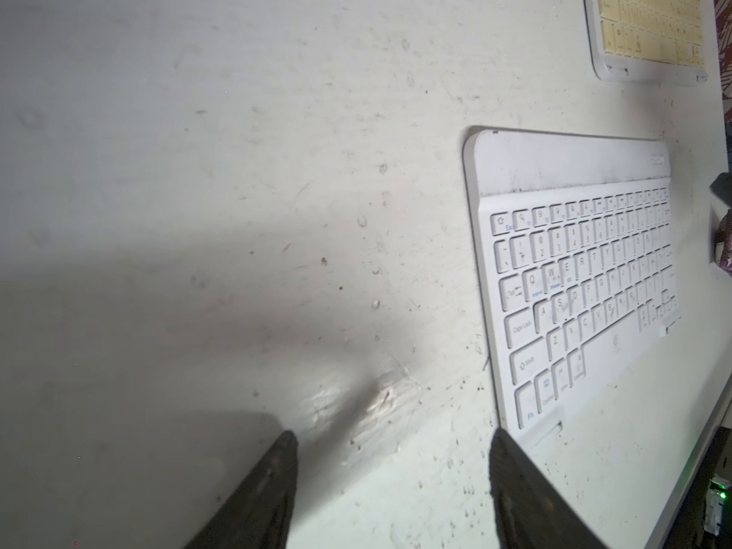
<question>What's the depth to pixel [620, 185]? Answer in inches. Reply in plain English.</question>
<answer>In this image, the depth of pixel [620, 185] is roughly 7.9 inches.</answer>
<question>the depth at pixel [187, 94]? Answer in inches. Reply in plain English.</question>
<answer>Looking through the camera, pixel [187, 94] is about 3.3 inches away.</answer>
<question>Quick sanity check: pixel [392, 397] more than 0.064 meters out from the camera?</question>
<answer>yes</answer>
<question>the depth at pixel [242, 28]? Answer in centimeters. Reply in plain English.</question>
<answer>The camera sees pixel [242, 28] at a depth of 8.9 centimeters.</answer>
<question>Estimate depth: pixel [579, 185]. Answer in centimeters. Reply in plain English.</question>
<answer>The estimated depth of pixel [579, 185] from the camera is 17.4 centimeters.</answer>
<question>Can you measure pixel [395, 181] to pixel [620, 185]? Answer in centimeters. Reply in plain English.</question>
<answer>The real-world distance between pixel [395, 181] and pixel [620, 185] is approximately 19.1 centimeters.</answer>
